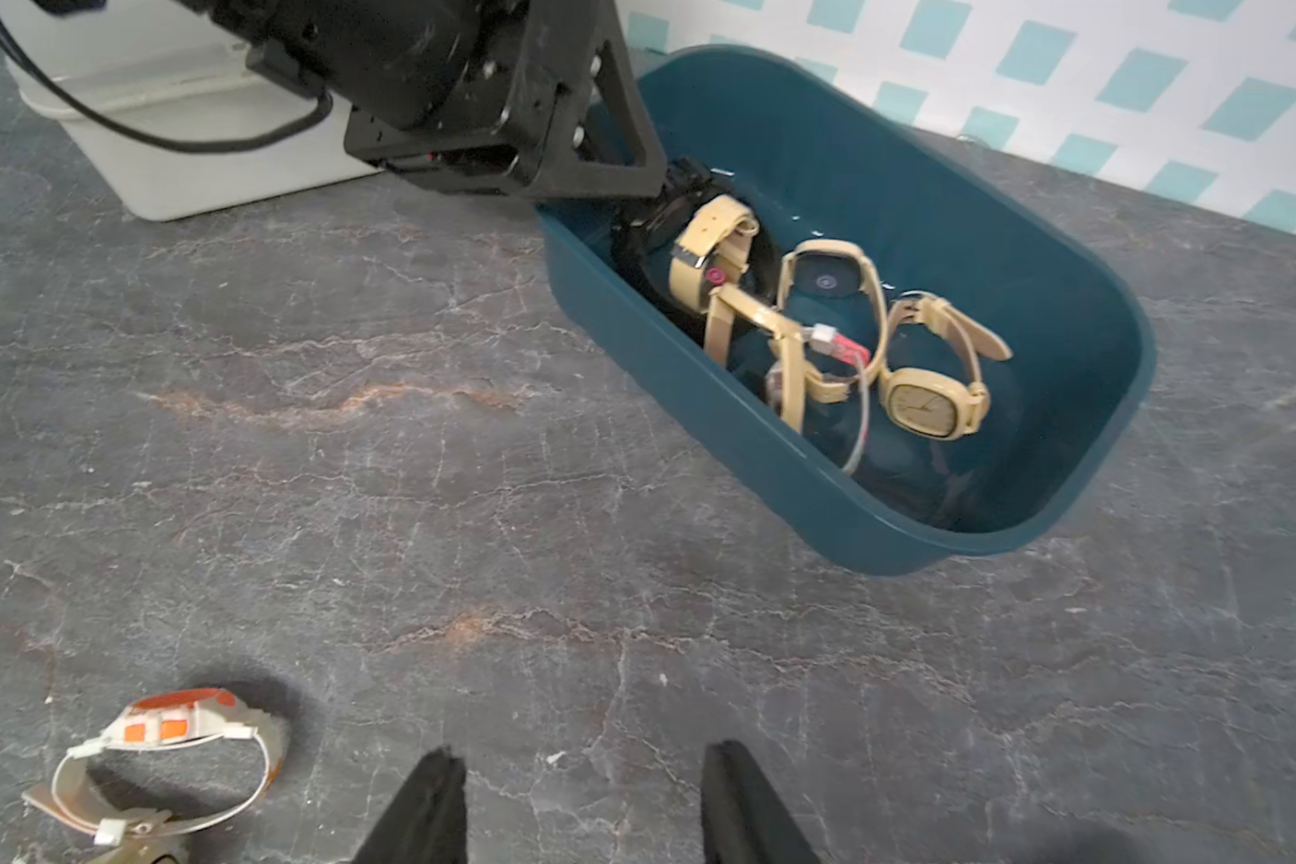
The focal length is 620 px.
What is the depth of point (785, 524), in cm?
26.7
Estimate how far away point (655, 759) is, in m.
0.222
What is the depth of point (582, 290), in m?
0.265
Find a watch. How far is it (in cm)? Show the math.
Position in the image: (178, 720)
Edges: (141, 700), (169, 835)
Apparent span = √((169 − 141)² + (835 − 700)²) = 138 px
True span ≈ 4.6 cm
Distance = focal length × true span ÷ apparent span = 620 × 4.6 ÷ 138 = 20.7 cm
